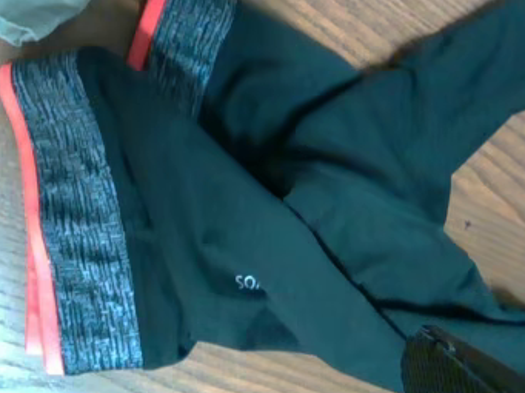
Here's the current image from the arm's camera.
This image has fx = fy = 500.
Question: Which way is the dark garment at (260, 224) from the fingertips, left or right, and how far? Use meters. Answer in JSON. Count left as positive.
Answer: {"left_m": -0.028}

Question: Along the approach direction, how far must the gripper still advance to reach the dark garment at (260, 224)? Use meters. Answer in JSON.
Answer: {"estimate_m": 0.129}

